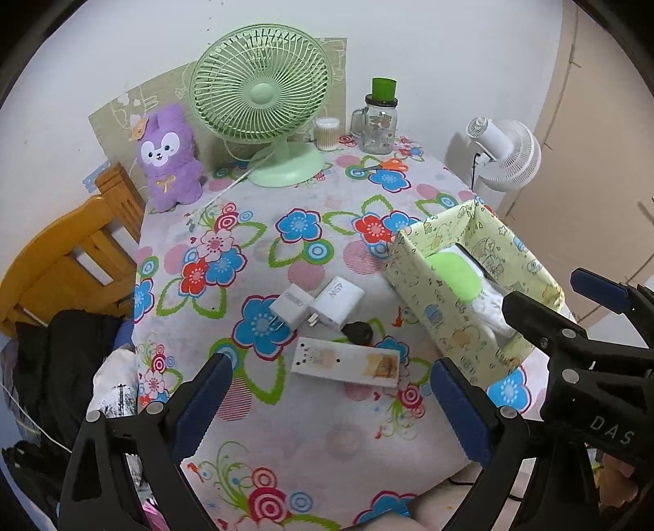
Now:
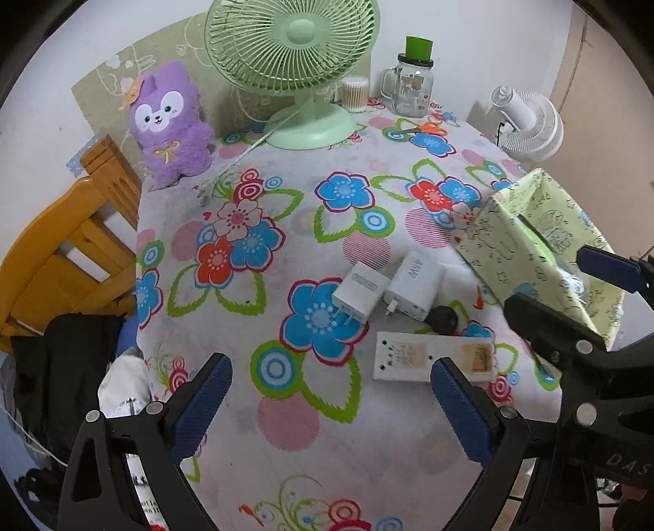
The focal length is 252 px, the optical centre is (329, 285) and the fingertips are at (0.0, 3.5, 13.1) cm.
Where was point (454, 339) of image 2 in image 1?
[364, 348]
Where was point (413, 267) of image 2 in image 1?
[334, 289]
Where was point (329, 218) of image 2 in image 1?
[282, 248]
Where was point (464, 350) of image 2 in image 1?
[369, 358]
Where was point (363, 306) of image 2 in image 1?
[289, 317]
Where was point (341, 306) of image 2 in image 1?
[277, 316]
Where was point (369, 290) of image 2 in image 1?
[296, 305]
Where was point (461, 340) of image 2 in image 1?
[369, 350]
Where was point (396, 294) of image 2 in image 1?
[316, 309]
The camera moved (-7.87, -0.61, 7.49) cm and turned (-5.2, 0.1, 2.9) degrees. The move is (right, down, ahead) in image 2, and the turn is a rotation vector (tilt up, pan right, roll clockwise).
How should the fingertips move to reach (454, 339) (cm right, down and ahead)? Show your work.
In image 1: (364, 348)
Lens distortion: too large to triangulate
Depth by eye ≈ 21.0 cm
Right of the camera ≈ 11.6 cm
Down from the camera ≈ 5.0 cm
Offset = (right, down, depth) − fingertips = (11.6, 5.0, 21.0) − (0.0, 3.5, 13.1) = (11.6, 1.5, 7.9) cm
If I closed now, would that point be between the fingertips? no
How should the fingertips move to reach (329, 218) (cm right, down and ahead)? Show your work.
In image 1: (282, 248)
Lens distortion: small
Corrected for the turn = (282, 248) rotated by (5.2, -0.1, -2.9) degrees = (278, 227)
Parallax in x = 278 − 329 = -51 px
Pixels from centre = 278 − 329 = -51 px
Depth = (focal length × move right − pixels from centre × move ahead) ÷ parallax = (252 × (-7.87) − (-51) × 7.49) ÷ (-51) = (-1983.24 − (-381.99)) ÷ (-51) = -1601.25 ÷ (-51) = 31.4 cm
Right of the camera ≈ 0.0 cm
Down from the camera ≈ -8.6 cm
Offset = (right, down, depth) − fingertips = (0.0, -8.6, 31.4) − (0.0, 3.5, 13.1) = (0.0, -12.1, 18.3) cm
If I closed now, would that point be between the fingertips? no
